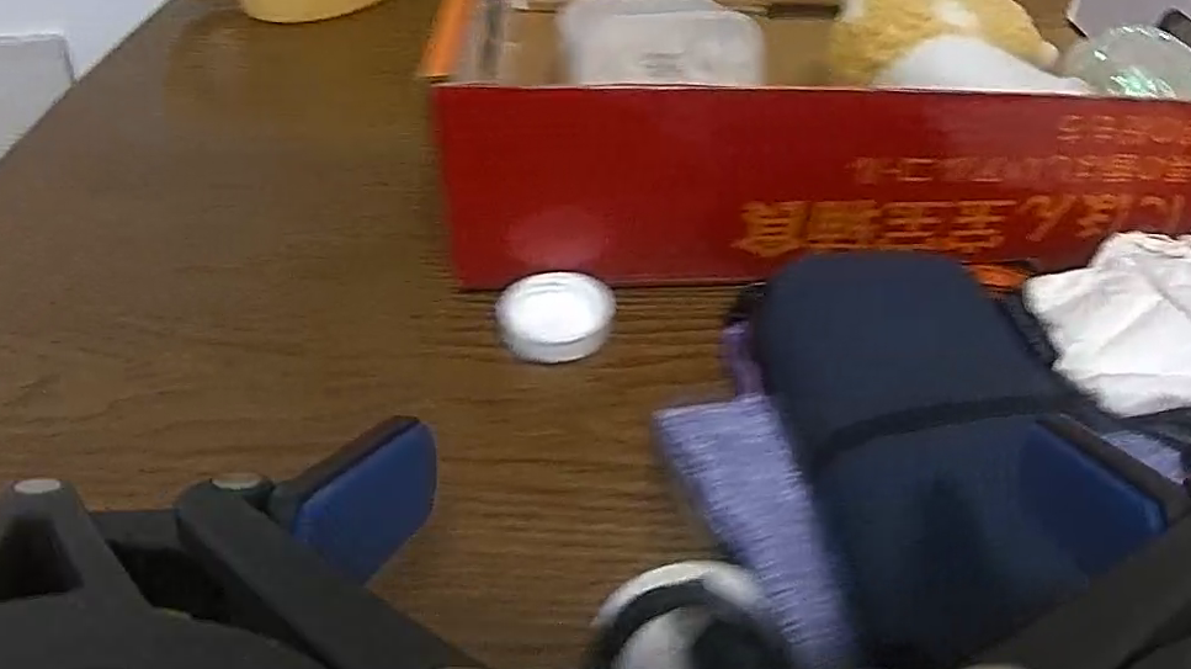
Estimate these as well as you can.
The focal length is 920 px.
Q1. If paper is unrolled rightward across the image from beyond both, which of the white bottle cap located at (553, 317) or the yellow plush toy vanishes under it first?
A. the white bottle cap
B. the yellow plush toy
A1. A

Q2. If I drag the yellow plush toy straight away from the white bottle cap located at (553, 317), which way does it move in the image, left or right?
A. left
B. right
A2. B

